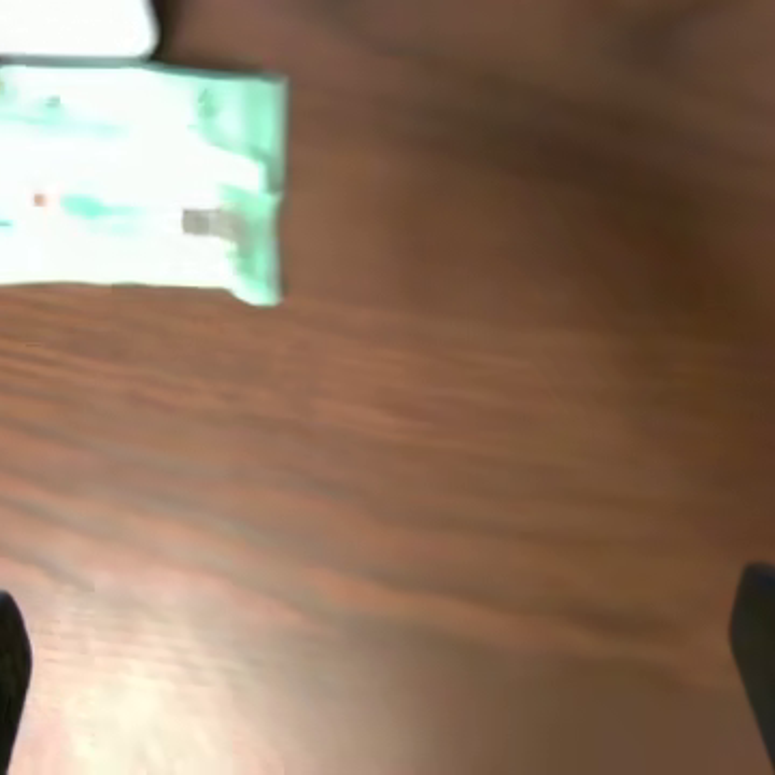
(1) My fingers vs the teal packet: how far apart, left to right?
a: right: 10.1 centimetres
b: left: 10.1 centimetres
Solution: b
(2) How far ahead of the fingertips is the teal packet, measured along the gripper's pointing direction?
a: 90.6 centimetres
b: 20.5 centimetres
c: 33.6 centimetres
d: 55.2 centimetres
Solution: b
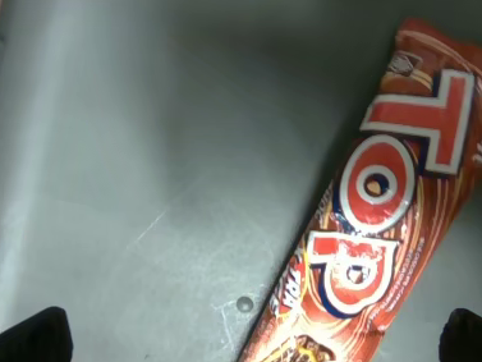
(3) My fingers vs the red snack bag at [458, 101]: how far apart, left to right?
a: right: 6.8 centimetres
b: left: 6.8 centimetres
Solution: a
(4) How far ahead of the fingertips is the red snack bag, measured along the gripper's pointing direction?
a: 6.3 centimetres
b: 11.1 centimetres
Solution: a
